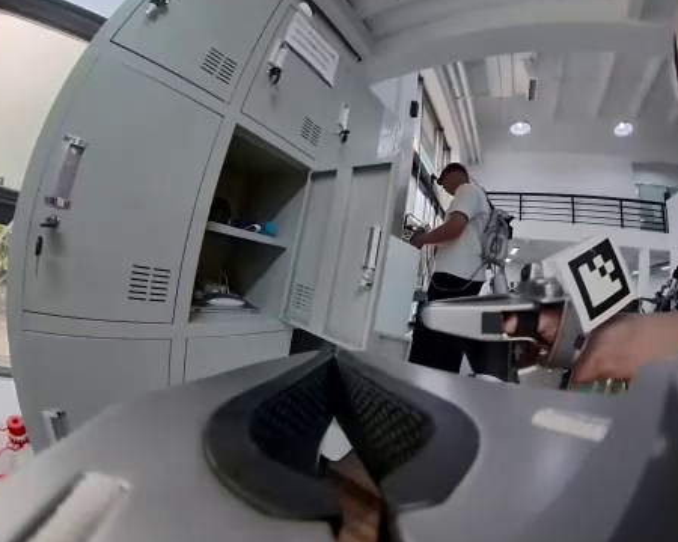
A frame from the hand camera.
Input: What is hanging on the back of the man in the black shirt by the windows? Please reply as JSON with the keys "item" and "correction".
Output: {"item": "a grey backpack", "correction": "The man's shirt is white, not black."}
Input: Is pixel [473, 330] more remote from the camera than pixel [344, 110]?
Output: No.
Input: How far does the camera sit from pixel [503, 145]? In cm, please.
Output: 469.9 cm.
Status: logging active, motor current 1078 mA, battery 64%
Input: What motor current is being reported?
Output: The reported motor current is 1078 mA.
Input: How far back from pixel [267, 50] is the person at [460, 246] along the optical axis? In cm, please.
Output: 73.8 cm.
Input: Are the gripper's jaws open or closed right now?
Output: Closed, or nearly so, at the tips.
Input: Pixel [345, 240] — depth? In cm, please.
Output: 51.7 cm.
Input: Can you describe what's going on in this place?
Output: A gripper is held up in front of a bank of grey metal lockers, one of which stands open with a few items on its shelves. Nearby, a hand holds another gripper device with a black-and-white square marker on it, and a man stands by tall windows. Behind them is a bright, high-ceilinged room with an upper level fenced by a black railing.
